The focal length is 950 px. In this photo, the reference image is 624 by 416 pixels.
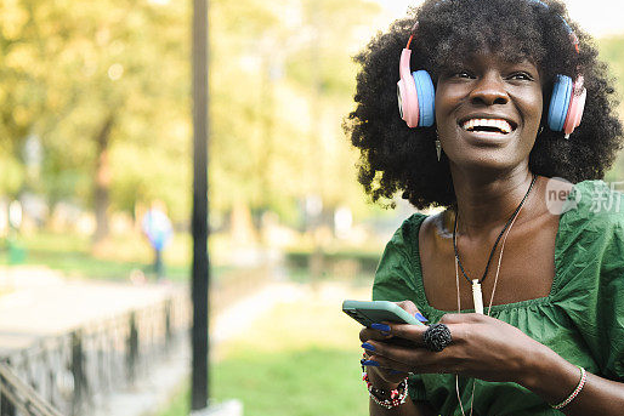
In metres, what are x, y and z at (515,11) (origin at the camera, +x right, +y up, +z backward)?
(0.44, 0.43, -2.06)

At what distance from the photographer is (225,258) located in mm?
42204

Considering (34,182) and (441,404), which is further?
(34,182)

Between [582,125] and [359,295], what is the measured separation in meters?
21.6

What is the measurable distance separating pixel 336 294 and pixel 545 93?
23.8 metres

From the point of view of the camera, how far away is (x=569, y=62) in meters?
2.09

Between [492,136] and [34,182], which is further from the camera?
[34,182]

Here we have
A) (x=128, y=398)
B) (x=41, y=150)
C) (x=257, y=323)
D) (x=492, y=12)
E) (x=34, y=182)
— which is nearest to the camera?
(x=492, y=12)

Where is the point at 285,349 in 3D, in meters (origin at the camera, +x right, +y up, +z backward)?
(-0.39, -2.11, -14.13)

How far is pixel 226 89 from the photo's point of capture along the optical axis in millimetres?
32943

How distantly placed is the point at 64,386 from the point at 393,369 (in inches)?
258

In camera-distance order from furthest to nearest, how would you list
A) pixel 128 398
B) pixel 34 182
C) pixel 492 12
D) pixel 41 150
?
pixel 34 182
pixel 41 150
pixel 128 398
pixel 492 12

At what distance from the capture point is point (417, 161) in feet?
8.05

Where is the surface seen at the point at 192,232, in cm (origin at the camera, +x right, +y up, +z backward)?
(-93, -19, -745)

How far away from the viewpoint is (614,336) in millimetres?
1797

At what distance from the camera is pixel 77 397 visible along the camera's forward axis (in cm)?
782

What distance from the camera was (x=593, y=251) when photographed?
6.11ft

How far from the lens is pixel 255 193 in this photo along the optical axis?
4402 cm

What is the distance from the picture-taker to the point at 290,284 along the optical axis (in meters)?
28.8

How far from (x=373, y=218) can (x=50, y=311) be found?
195ft

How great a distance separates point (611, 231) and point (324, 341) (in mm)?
13499

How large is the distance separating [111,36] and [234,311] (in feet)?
46.6

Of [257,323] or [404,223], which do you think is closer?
[404,223]
